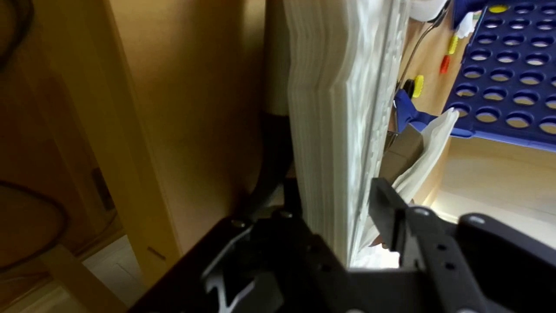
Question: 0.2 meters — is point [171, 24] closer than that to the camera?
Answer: yes

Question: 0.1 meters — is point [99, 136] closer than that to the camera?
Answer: no

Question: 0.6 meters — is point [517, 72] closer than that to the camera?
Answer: yes

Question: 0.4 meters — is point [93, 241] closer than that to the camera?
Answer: no

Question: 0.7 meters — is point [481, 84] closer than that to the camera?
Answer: yes

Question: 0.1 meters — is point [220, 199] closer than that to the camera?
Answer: no

